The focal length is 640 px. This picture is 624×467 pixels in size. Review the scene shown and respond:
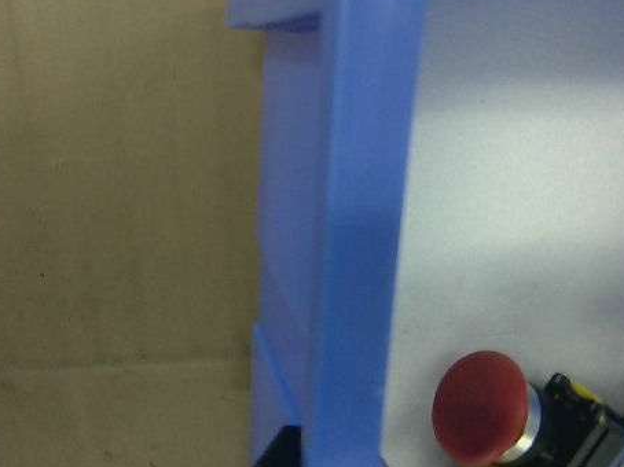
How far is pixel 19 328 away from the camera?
10.35 inches

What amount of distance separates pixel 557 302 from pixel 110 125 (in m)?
0.18

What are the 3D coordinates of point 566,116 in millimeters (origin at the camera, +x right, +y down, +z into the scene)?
(83, -39, 213)

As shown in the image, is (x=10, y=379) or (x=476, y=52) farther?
(x=10, y=379)

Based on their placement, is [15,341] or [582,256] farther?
[15,341]

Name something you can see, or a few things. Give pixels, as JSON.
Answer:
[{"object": "blue bin wall", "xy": [358, 245]}]

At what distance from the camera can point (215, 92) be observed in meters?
0.24

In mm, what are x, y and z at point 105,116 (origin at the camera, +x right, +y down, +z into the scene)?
(-80, -46, 242)

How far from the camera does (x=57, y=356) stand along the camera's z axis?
10.53 inches

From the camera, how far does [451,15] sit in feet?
0.65

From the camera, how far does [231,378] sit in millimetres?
277

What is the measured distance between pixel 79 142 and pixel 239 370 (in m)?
0.12

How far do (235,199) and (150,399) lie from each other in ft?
0.32

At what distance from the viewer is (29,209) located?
25.0 centimetres

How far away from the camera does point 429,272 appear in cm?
22.0

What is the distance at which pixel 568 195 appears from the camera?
22.2cm

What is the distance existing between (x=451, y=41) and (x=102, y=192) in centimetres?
14.4

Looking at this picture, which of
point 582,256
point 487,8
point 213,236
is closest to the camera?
point 487,8
